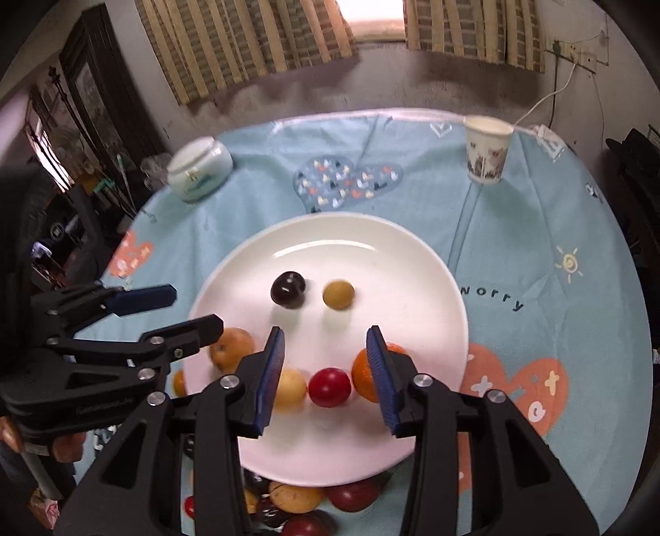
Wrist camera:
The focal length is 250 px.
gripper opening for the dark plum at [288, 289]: 3.2 cm.
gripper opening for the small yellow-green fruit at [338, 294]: 2.9 cm.
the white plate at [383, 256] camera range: 24.4 cm.
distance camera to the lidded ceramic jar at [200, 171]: 38.6 cm.
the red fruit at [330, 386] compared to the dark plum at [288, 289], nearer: The red fruit.
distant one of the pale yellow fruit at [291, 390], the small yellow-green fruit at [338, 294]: The small yellow-green fruit.
